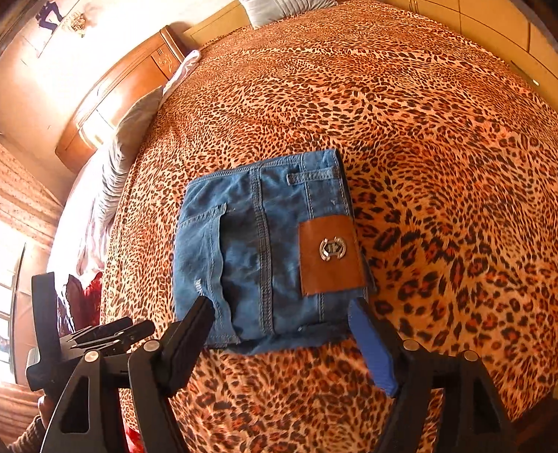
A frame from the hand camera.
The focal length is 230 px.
**Question:** What's the camera depth reading for pixel (236, 337)? Roughly is fine.
**Answer:** 19 centimeters

**Question:** What's the camera depth reading for pixel (213, 158)? Roughly is fine.
**Answer:** 39 centimeters

**Question:** What's the camera depth reading for pixel (300, 316)? Roughly is fine.
**Answer:** 17 centimeters

**Question:** What's the camera depth reading for pixel (320, 199)? Roughly is fine.
**Answer:** 22 centimeters

**Question:** What's the camera depth reading for pixel (136, 358)? Roughly is fine.
**Answer:** 6 centimeters

**Question:** What's the camera depth reading for pixel (280, 224)? Roughly is fine.
**Answer:** 22 centimeters

